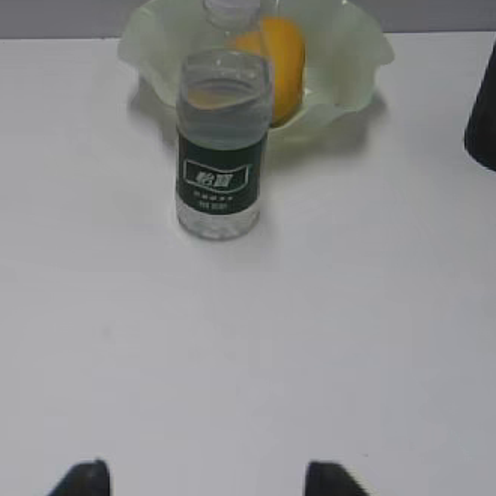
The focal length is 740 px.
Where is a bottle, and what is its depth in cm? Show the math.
Location: (226, 99)
Endpoints: (177, 110), (271, 112)
Apparent size = sqrt((271 - 177)^2 + (112 - 110)^2) = 94 px
True size ≈ 5.6 cm
Distance from the camera = focal length * true size / apparent size = 740 * 5.6 / 94 = 44.1 cm
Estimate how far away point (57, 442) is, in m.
0.398
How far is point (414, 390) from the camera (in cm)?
42.6
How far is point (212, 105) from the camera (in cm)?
43.3
